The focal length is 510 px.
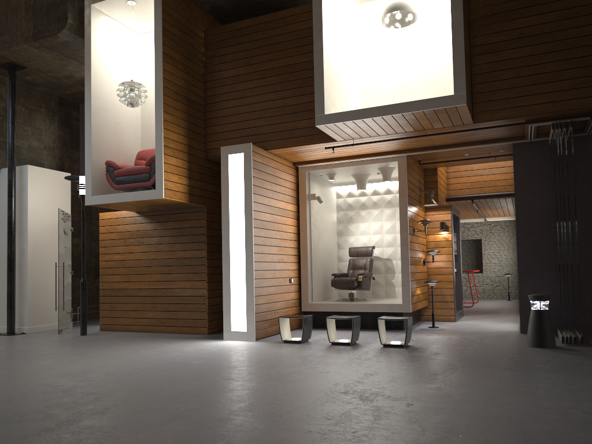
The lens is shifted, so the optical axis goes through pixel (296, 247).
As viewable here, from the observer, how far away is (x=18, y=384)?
5.05 metres

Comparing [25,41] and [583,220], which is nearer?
[583,220]

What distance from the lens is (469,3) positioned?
7.22 metres

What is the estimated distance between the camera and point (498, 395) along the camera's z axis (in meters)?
4.21

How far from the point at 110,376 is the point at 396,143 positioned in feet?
17.8

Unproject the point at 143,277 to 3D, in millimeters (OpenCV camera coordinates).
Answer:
(-2796, 543, 9398)

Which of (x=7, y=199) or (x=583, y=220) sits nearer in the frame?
(x=583, y=220)

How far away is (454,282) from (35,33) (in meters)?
8.82

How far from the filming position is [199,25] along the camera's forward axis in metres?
8.93

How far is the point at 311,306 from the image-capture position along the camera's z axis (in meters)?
9.39

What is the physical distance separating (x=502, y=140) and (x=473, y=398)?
16.9ft

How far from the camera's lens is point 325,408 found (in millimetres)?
3933

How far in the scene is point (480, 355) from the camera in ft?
20.2

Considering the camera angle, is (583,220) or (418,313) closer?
(583,220)

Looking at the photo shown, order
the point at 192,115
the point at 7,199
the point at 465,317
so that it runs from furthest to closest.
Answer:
the point at 465,317 > the point at 7,199 > the point at 192,115

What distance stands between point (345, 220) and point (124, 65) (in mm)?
5259

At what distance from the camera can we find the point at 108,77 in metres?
8.90

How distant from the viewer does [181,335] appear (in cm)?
879

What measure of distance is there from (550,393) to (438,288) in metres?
5.97

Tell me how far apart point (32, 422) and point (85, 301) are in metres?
5.74

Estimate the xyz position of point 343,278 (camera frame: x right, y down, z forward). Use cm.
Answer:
(92, 60, 983)

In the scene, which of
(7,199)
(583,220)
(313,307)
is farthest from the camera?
(7,199)

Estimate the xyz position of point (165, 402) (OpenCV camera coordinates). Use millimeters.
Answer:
(-1078, 1277, 4216)
